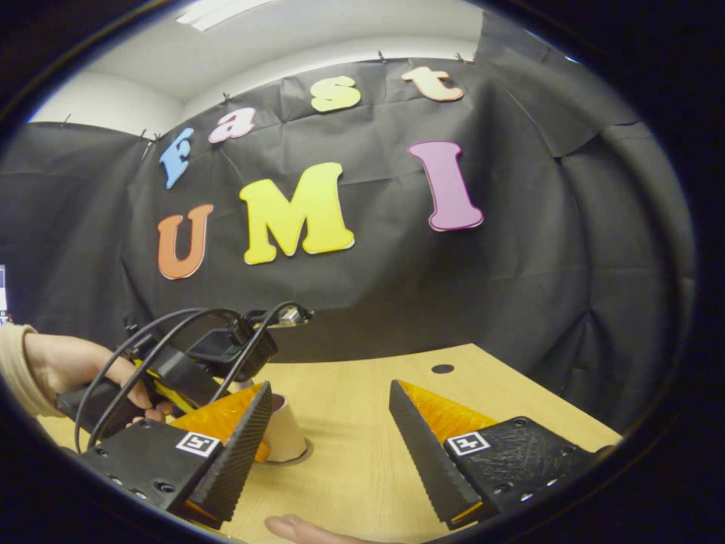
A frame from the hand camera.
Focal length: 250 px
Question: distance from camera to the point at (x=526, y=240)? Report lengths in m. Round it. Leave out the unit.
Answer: 0.55

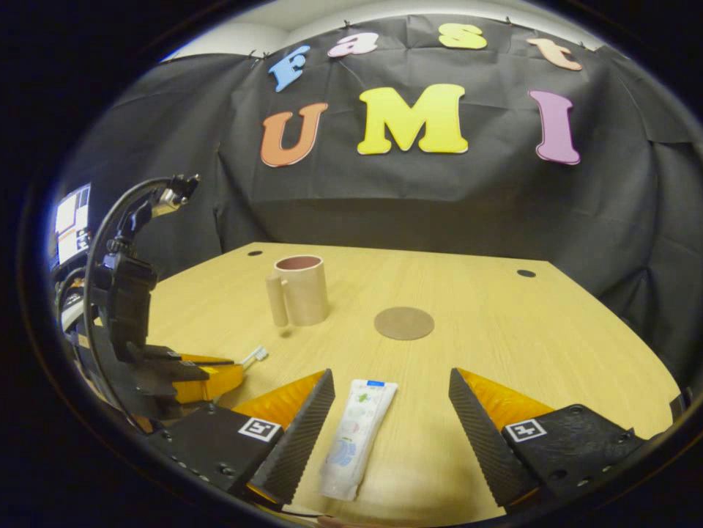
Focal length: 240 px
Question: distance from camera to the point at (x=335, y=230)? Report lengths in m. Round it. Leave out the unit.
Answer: 0.79

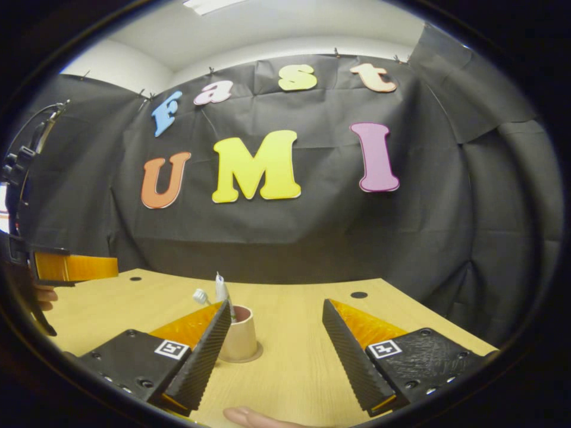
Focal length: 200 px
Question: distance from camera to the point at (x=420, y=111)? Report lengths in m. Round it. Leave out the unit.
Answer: 0.56

